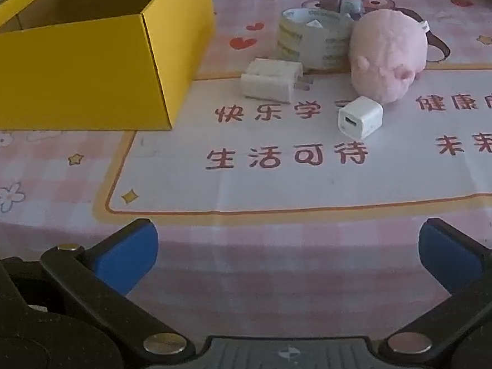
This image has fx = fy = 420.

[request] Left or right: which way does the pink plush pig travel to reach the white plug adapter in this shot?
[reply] Left
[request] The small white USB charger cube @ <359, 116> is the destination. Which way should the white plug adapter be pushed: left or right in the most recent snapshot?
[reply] Right
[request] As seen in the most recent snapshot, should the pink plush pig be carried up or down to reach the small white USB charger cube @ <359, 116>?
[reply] Down
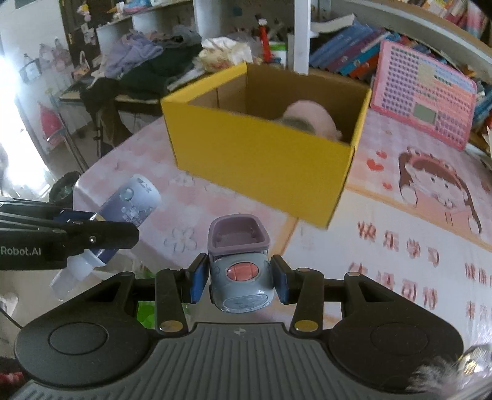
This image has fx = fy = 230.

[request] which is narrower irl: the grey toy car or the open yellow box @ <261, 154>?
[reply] The grey toy car
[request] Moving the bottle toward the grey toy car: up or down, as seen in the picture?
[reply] Down
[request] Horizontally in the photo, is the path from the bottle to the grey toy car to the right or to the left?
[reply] Right
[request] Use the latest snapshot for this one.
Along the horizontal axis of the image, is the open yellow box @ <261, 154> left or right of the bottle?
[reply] Right
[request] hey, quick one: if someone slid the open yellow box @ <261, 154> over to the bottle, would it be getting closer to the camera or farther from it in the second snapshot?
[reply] Closer
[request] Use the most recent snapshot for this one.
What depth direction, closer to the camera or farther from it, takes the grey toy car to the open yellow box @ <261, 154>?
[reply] Farther
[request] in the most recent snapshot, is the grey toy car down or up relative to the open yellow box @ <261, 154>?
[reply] Down
